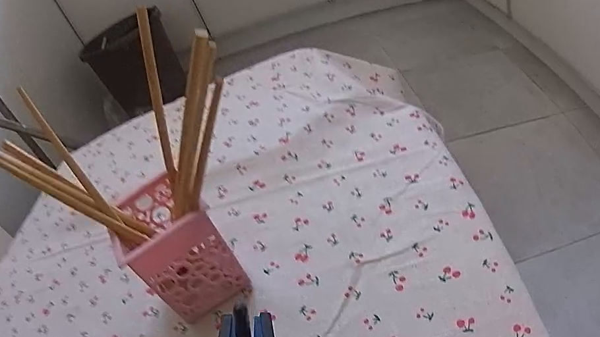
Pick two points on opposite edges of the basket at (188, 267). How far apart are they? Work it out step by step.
True span ≈ 11.9 cm
Opposite edges: (134, 192), (209, 311)
Apparent span = √((209 − 134)² + (311 − 192)²) = 141 px
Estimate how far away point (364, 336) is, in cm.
28.4
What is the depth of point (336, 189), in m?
0.384
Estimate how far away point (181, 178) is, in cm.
27.9
